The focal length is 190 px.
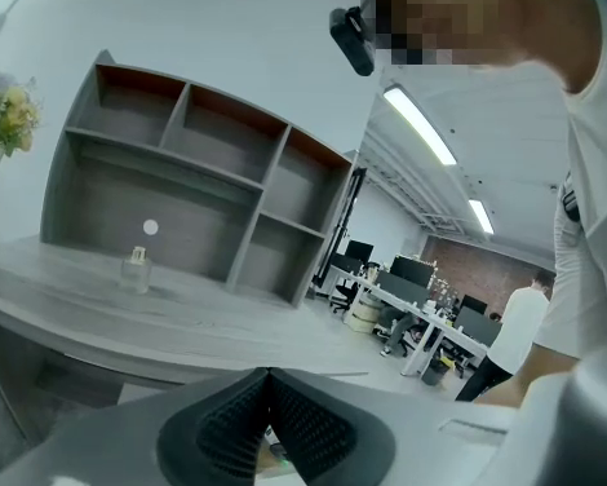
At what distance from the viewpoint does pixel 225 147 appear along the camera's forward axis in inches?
22.65

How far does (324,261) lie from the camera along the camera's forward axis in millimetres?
3479

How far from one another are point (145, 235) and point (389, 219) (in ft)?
14.66

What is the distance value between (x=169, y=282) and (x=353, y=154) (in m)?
0.71

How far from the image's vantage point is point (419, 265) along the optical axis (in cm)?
236.7

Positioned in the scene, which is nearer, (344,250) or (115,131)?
(115,131)

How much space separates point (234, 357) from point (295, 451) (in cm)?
25.7

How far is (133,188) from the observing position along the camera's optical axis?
1.507ft

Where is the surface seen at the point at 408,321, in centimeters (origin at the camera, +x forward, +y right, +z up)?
(243.4, 146.3, -100.8)

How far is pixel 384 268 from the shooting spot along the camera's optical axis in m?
2.95

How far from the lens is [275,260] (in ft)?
2.39

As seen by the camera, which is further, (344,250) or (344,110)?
(344,250)

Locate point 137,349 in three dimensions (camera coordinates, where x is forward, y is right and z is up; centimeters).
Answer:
(18.4, -22.7, -14.4)

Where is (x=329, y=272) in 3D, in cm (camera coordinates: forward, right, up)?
(376.2, 51.7, -55.1)

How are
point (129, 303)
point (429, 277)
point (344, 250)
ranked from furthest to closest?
point (344, 250)
point (429, 277)
point (129, 303)

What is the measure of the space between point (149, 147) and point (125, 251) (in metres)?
0.34

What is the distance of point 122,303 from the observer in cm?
25.9

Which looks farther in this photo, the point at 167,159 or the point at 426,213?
the point at 426,213

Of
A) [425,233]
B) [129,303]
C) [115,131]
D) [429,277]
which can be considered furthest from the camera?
[425,233]

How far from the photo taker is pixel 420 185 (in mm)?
3321

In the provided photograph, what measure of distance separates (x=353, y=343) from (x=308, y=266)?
2212mm

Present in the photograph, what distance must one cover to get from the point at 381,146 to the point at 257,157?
9.058 ft

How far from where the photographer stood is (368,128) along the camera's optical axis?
250.5 cm
